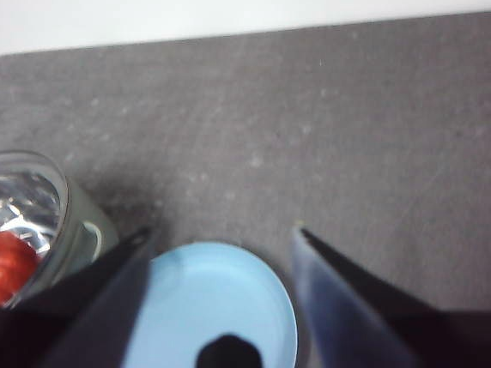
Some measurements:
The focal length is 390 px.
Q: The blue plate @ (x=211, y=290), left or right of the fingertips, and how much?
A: Left by 1.2 centimeters.
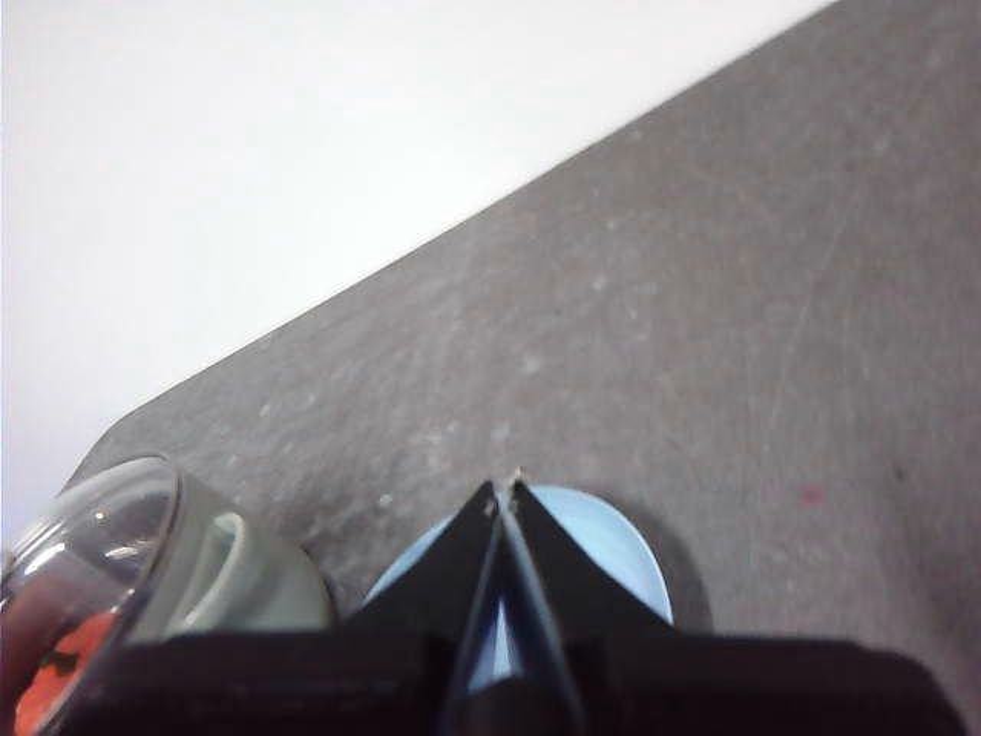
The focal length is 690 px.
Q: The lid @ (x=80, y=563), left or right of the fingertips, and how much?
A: Left by 27.2 centimeters.
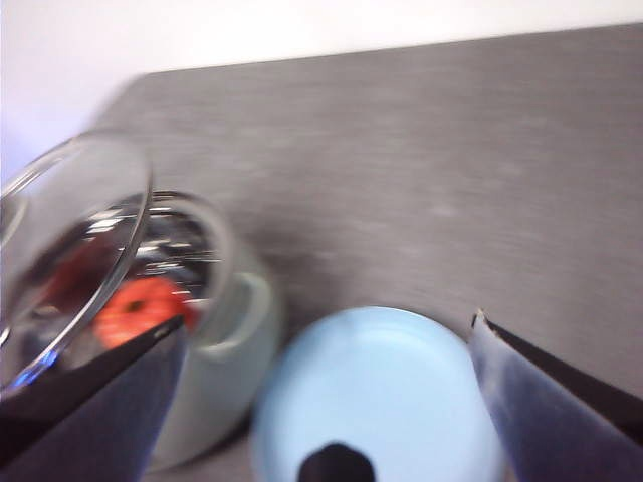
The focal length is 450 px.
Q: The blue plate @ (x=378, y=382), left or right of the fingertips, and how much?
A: Right by 4.4 centimeters.
